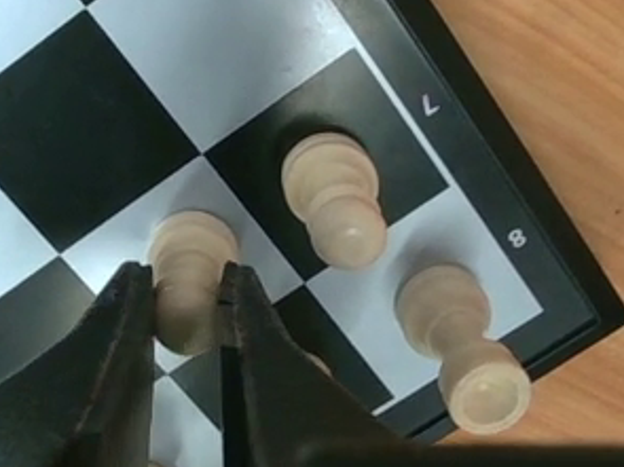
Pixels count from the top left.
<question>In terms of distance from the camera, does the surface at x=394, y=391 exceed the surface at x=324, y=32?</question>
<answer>yep</answer>
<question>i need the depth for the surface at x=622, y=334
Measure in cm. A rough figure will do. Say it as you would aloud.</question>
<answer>twenty centimetres</answer>
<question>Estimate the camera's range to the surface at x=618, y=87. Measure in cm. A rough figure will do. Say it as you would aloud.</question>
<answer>eighteen centimetres</answer>
